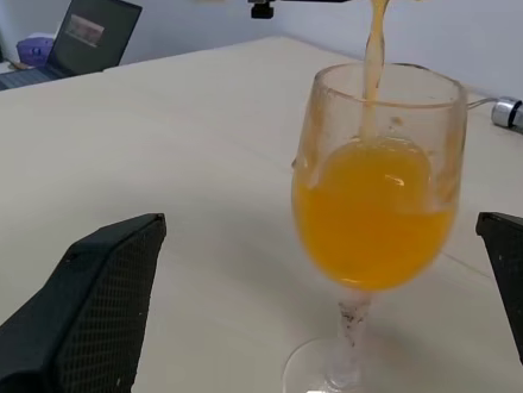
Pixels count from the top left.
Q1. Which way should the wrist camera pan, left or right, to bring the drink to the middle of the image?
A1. Right.

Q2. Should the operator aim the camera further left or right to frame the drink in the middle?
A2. Right.

